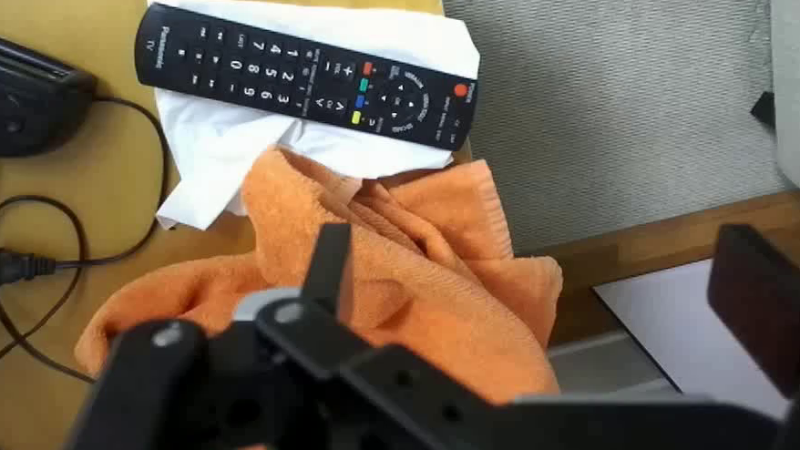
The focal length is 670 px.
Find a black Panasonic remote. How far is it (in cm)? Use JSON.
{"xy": [210, 57], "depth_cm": 40.0}
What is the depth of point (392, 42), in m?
0.428
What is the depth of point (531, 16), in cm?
124.9
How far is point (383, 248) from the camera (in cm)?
35.4
